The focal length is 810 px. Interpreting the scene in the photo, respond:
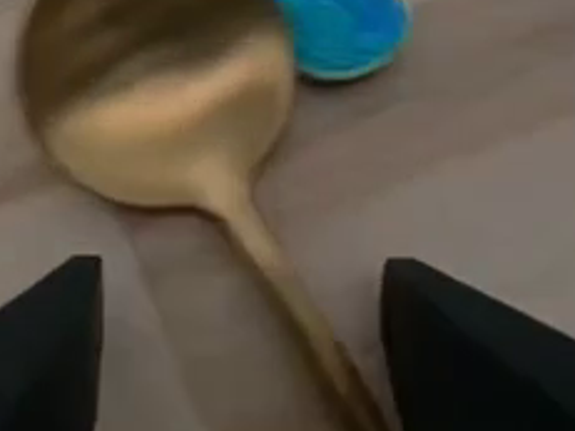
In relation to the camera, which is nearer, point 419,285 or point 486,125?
point 419,285

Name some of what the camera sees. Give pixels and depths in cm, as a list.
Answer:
- gold spoon (155, 66): 10.8 cm

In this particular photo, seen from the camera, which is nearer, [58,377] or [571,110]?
[58,377]

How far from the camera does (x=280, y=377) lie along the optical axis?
109 mm

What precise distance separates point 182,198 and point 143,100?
1.4 cm

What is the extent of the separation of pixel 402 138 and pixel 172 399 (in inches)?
1.92

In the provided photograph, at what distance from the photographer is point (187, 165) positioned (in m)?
0.11

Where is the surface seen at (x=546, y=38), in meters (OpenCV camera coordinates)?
(0.038, -0.027, 0.125)

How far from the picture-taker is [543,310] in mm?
115

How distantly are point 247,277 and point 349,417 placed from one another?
0.02m

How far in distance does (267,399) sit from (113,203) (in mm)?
34

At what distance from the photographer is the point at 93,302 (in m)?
0.09

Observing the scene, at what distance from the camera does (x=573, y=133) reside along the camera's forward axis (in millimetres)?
122

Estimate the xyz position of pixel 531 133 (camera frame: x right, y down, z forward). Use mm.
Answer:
(35, -12, 121)

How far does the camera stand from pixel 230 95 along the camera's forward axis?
0.362 ft

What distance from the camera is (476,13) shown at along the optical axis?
4.92 inches

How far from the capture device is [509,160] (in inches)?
4.71
